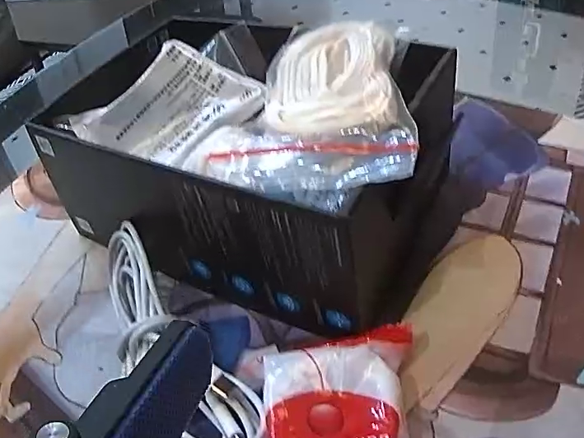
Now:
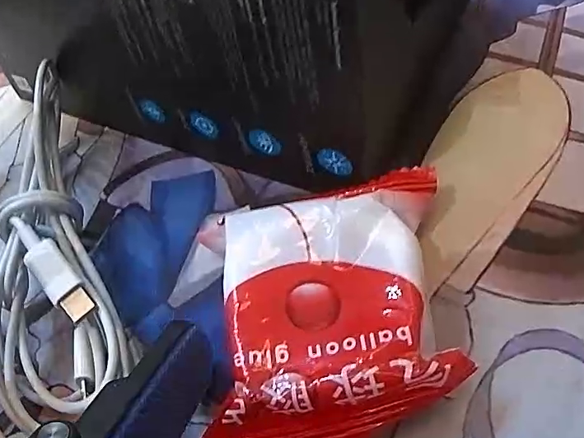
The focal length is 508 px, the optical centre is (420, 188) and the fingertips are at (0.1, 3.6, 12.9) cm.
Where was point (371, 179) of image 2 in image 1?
[366, 331]
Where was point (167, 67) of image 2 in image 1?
[216, 246]
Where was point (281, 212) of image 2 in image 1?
[303, 355]
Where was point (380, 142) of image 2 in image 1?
[371, 306]
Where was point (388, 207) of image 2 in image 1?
[376, 353]
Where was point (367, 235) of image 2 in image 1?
[362, 373]
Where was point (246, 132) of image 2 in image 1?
[274, 293]
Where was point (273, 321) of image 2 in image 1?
[298, 429]
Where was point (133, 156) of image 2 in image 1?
[183, 298]
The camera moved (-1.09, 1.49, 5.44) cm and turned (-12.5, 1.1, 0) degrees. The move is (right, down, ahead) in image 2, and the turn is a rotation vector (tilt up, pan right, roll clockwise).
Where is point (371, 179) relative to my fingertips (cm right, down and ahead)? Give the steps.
Same point in image 1: (366, 331)
Lens distortion: too large to triangulate
Depth by eye ≈ 13.5 cm
Right of the camera = (x - centre x) * depth / focal length = (371 - 420) * 13.5 / 508 = -1.3 cm
Down from the camera = (y - centre y) * depth / focal length = (179 - 188) * 13.5 / 508 = -0.2 cm
Offset = (right, down, depth) - fingertips = (-1.3, -0.2, 13.5) - (0.1, 3.6, 12.9) = (-1.4, -3.8, 0.6) cm
Between the fingers? no
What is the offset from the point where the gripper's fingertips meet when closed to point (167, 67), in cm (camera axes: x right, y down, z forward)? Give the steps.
Same point in image 1: (216, 246)
Lens distortion: too large to triangulate
Depth by eye ≈ 12.0 cm
Right of the camera ≈ -6.7 cm
Down from the camera ≈ -3.2 cm
Offset = (right, down, depth) - fingertips = (-6.7, -3.2, 12.0) - (0.1, 3.6, 12.9) = (-6.8, -6.8, -0.9) cm
Between the fingers? no
